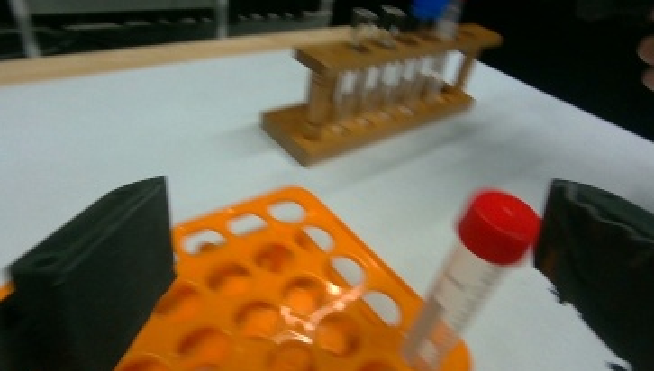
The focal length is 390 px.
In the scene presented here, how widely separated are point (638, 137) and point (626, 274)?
20.48 inches

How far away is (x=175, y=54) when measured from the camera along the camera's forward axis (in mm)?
476

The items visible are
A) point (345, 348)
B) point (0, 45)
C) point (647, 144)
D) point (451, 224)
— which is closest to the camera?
point (345, 348)

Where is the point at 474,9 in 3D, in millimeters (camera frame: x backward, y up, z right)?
(-1084, 487, 408)

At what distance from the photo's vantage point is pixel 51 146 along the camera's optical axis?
0.909 feet

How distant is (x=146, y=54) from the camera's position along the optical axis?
0.463 meters

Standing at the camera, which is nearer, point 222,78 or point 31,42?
point 222,78

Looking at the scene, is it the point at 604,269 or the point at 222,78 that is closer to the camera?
the point at 604,269

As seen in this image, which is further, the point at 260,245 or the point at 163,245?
the point at 260,245

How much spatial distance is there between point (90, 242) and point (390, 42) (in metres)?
0.289

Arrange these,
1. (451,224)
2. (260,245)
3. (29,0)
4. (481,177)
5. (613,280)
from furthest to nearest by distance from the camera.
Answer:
1. (29,0)
2. (481,177)
3. (451,224)
4. (260,245)
5. (613,280)

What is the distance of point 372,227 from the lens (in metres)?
0.271

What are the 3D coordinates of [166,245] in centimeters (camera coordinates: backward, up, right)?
(-8.6, -1.3, -3.6)

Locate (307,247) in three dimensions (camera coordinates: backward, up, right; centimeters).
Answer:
(-19.7, -3.1, -1.0)

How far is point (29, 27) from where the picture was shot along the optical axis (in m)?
1.355

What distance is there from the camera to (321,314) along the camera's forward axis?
0.513ft

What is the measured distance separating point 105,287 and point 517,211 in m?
0.101

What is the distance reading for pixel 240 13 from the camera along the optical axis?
91.66 inches

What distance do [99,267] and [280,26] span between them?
2571 millimetres

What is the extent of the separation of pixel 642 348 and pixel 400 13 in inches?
11.06

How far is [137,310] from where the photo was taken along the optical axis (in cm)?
7.6

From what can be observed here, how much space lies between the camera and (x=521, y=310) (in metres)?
0.239

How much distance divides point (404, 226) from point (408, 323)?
0.124 metres
